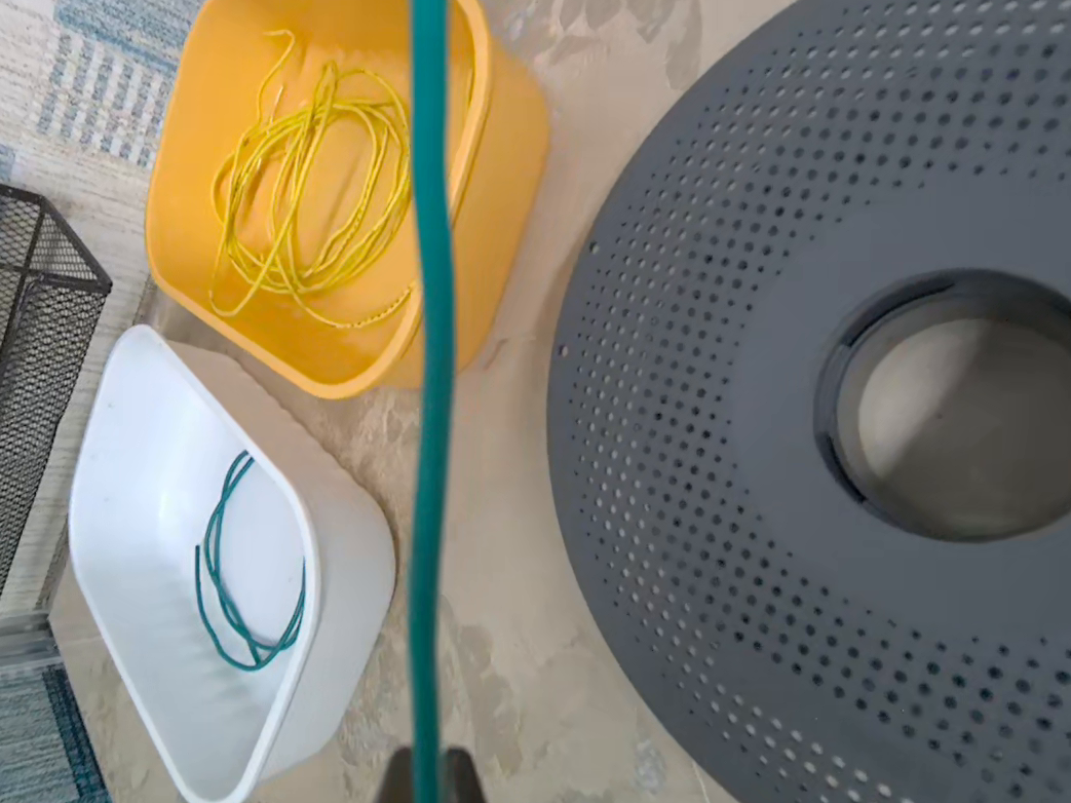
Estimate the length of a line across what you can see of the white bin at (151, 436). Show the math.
Real size: about 25.3 cm
Edge pixels: (122, 336), (325, 742)
Size in the image = sqrt((325 - 122)^2 + (742 - 336)^2) = 454 px
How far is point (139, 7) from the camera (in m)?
0.479
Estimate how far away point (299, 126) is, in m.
0.405
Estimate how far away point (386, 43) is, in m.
0.353
